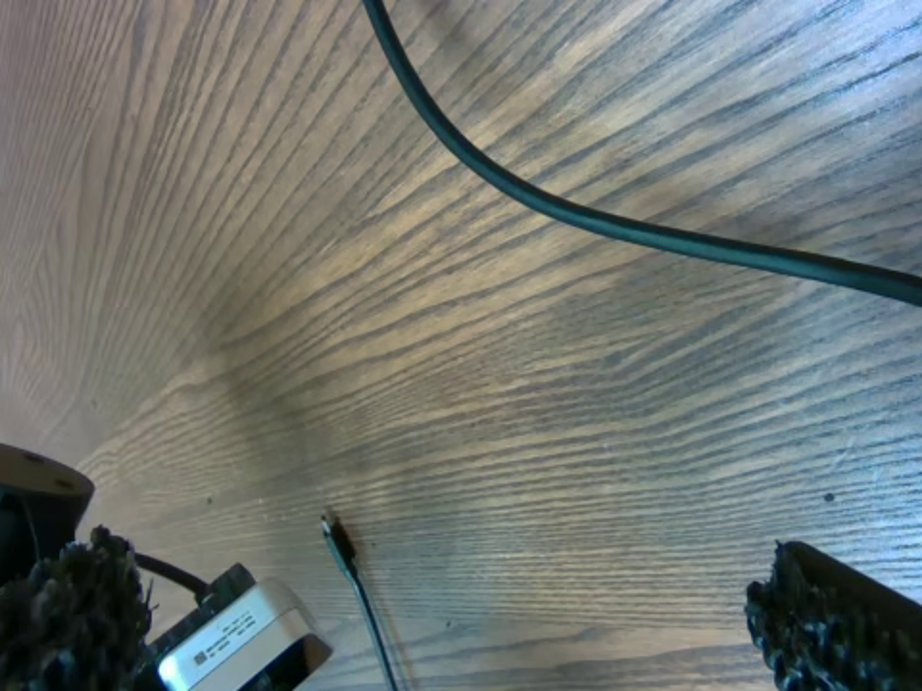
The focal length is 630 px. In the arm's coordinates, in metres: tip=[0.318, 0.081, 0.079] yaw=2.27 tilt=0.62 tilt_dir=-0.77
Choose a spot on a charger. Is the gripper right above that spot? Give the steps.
Charger: pixel (333, 532)
Spot straight below the gripper: (675, 346)
Error right in the image ~ -0.147 m
Error up in the image ~ -0.151 m
Image right, in the arm's axes = (cos(yaw), sin(yaw)) = (cos(2.27), sin(2.27)) = (-0.644, 0.765)
Image up, in the arm's axes = (-sin(yaw), cos(yaw)) = (-0.765, -0.644)
Move = error right * image right + error up * image up = -0.147 * (-0.644, 0.765) + (-0.151) * (-0.765, -0.644) = (0.210, -0.015) m
Target = tip + move = (0.318, 0.081) + (0.210, -0.015) = (0.528, 0.066) m
Length of the move = sqrt(0.210**2 + (-0.015)**2) = 0.211 m
Lined up (within 0.02 m)? 0.211 >= 0.02, so no
